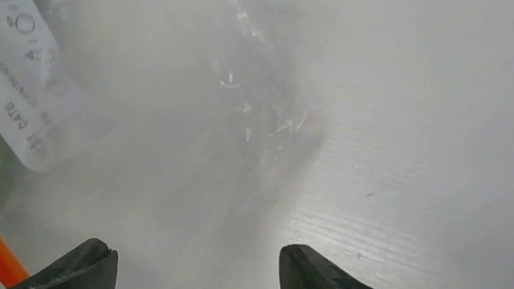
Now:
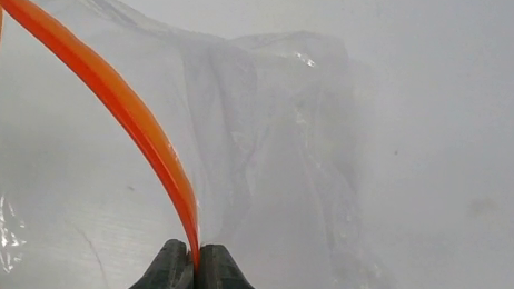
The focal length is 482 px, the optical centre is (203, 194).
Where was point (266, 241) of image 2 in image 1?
[368, 220]
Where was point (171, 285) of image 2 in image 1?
on the gripper
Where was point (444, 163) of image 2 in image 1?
out of view
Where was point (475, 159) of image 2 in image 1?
out of view
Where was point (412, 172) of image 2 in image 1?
out of view
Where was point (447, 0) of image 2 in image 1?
out of view
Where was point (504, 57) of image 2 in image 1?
out of view
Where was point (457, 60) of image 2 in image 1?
out of view
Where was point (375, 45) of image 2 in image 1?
out of view
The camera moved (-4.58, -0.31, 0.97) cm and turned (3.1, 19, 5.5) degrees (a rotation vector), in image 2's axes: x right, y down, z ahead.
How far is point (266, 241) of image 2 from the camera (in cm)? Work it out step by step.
In image 1: (368, 220)
Lens distortion: small
Without the rotation = (368, 220) rotated by (-3.1, -19, -5.5) degrees = (205, 237)
Shift in x = 205 - 266 = -61 px
Pixels from centre = 205 - 203 = 2 px
Depth = (focal length * move right - pixels from centre * move ahead) / shift = (482 * (-4.58) - 2 * 0.97) / (-61) = (-2207.56 - 1.94) / (-61) = -2209.5 / (-61) = 36.2 cm
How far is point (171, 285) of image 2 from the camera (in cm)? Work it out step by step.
In image 1: it moves with the camera, so can't triangulate
Estimated depth ~ 11.0 cm
